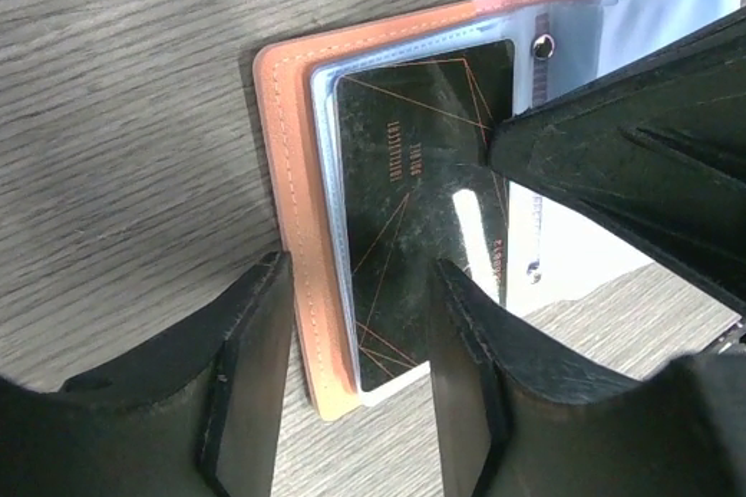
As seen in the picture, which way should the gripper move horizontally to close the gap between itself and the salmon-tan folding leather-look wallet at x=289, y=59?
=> left
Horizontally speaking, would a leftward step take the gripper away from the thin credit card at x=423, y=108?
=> Yes.
